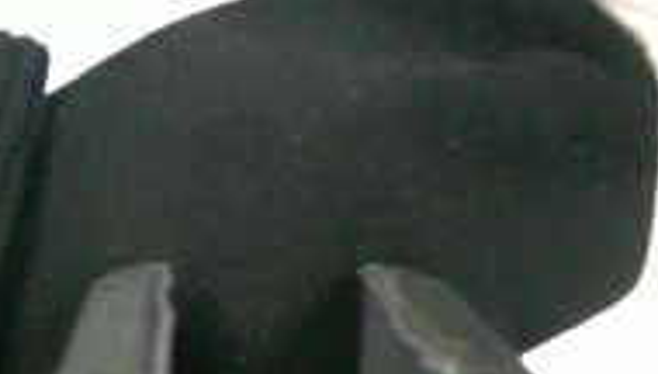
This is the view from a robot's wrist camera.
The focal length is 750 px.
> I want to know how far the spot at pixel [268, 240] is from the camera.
About 10 centimetres.
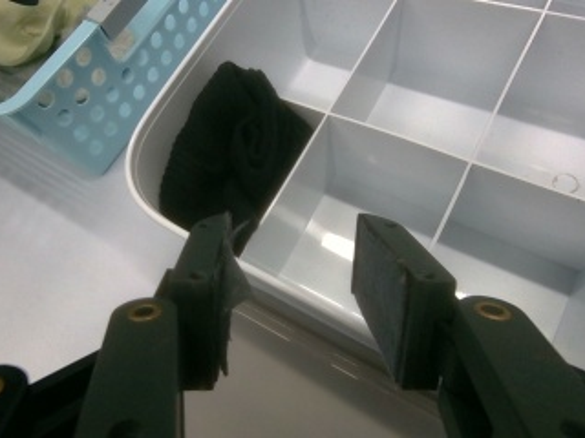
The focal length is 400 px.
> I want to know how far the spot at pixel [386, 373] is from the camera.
About 18 centimetres.
